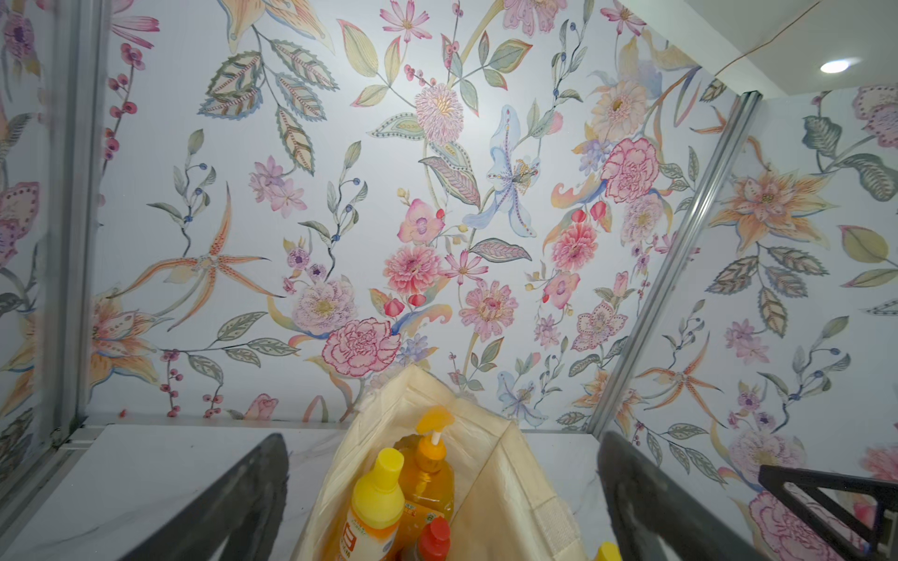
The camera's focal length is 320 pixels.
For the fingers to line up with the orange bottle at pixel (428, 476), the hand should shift 1.9 cm to the left.
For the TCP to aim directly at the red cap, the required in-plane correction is 0.9 cm to the left and 25.4 cm down.
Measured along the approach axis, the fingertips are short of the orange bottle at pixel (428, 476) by 16.6 cm.
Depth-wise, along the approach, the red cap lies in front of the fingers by 9.8 cm.
